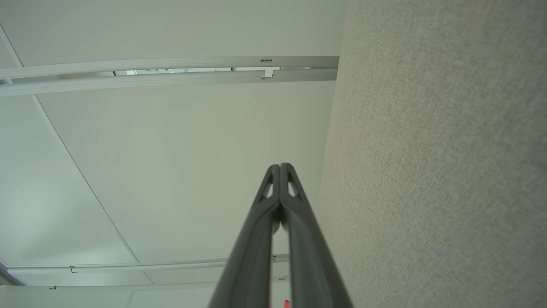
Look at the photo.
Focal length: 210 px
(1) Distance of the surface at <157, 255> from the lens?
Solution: Approximately 41.1 inches.
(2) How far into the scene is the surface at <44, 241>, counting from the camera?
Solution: Approximately 36.9 inches.
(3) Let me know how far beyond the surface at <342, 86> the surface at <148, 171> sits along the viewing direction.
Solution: Approximately 17.8 inches.
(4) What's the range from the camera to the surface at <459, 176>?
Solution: Approximately 5.5 inches.
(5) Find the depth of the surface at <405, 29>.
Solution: Approximately 7.2 inches.
